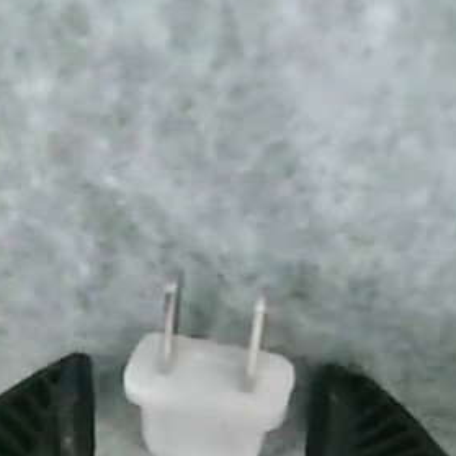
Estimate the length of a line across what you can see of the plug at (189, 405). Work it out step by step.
Real span: about 2.6 cm
Edge pixels: (123, 372), (262, 443)
Span in the image = sqrt((262 - 123)^2 + (443 - 372)^2) = 156 px
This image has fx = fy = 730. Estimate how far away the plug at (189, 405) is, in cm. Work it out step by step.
Depth = focal length * real span / span in the image = 730 * 2.6 / 156 = 12.2 cm
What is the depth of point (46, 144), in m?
0.113
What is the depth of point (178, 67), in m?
0.105
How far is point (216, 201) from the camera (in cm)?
11.4
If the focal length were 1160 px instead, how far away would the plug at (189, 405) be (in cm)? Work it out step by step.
Depth = focal length * real span / span in the image = 1160 * 2.6 / 156 = 19.3 cm
